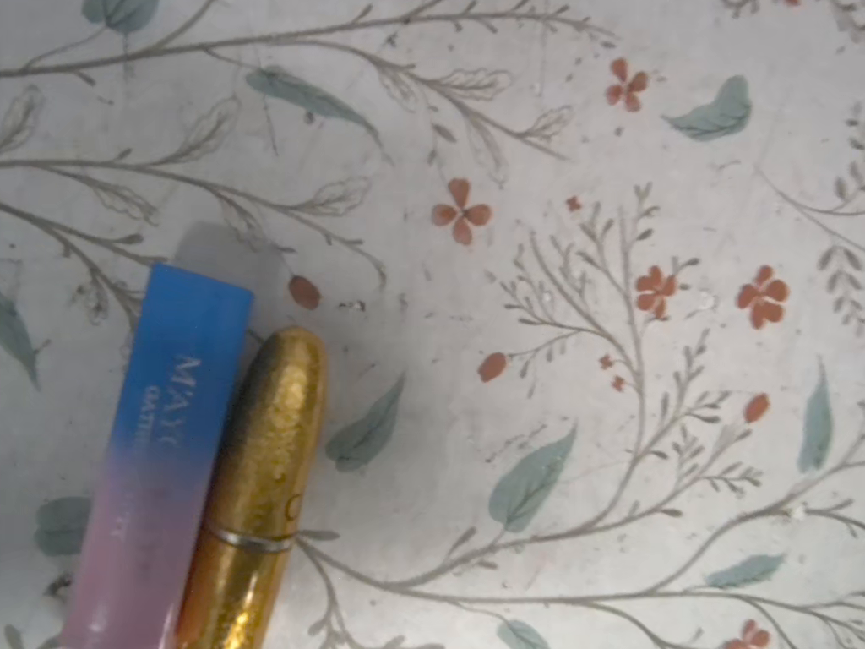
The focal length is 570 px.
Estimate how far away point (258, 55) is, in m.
0.123
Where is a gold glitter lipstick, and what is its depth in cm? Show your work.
Location: (269, 445)
Opposite edges: (207, 506), (296, 529)
Span in the image = sqrt((296 - 207)^2 + (529 - 506)^2) = 92 px
True span: about 1.8 cm
Depth = focal length * true span / span in the image = 570 * 1.8 / 92 = 11.2 cm
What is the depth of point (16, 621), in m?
0.120
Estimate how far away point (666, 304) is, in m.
0.153
